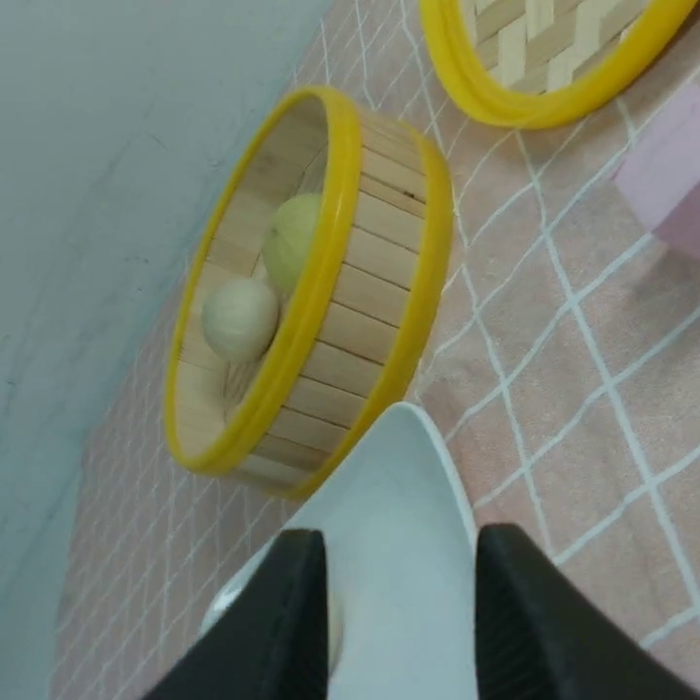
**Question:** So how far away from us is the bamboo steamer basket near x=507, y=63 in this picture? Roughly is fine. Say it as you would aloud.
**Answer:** four hundred eight millimetres

